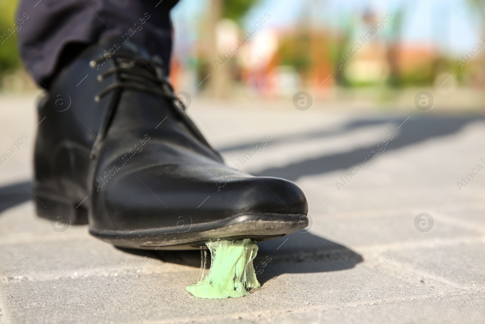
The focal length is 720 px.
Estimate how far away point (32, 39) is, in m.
0.724
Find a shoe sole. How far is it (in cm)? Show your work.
Pixel: (176, 233)
Endpoints: (38, 216), (304, 227)
Size in the image = √((304 − 38)² + (227 − 216)²) = 266 px
Actual size ≈ 18.8 cm
Depth = focal length × actual size / size in the image = 720 × 18.8 / 266 = 50.9 cm
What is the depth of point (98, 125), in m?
0.634
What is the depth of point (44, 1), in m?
0.711
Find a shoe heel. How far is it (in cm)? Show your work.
Pixel: (61, 209)
Endpoints: (37, 203), (87, 216)
Size in the image = √((87 − 37)² + (216 − 203)²) = 52 px
Actual size ≈ 5.1 cm
Depth = focal length × actual size / size in the image = 720 × 5.1 / 52 = 70.6 cm
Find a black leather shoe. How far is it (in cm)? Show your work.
Pixel: (144, 162)
Endpoints: (41, 101), (282, 235)
Size in the image = √((282 − 41)² + (235 − 101)²) = 276 px
Actual size ≈ 23.0 cm
Depth = focal length × actual size / size in the image = 720 × 23.0 / 276 = 60.0 cm
